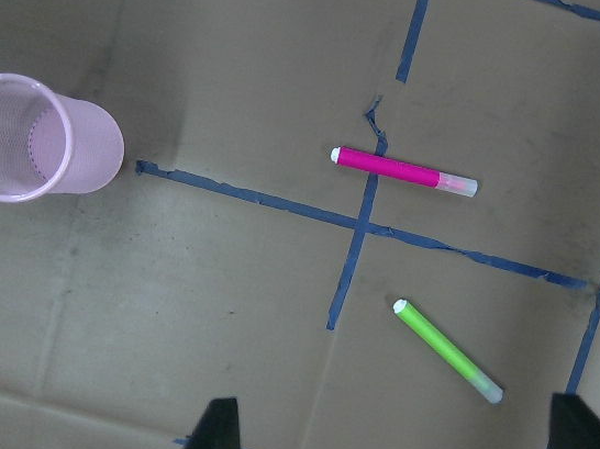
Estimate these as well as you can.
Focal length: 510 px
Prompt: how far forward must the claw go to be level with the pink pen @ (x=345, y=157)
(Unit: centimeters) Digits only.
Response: 30.1

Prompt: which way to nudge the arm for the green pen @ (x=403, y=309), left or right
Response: right

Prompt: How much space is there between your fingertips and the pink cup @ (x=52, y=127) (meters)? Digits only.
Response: 0.423

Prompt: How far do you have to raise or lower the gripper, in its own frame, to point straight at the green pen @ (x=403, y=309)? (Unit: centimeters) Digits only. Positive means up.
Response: -4.7

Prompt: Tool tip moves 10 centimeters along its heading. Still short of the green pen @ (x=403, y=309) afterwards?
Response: Yep

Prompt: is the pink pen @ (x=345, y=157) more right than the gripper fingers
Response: Nope

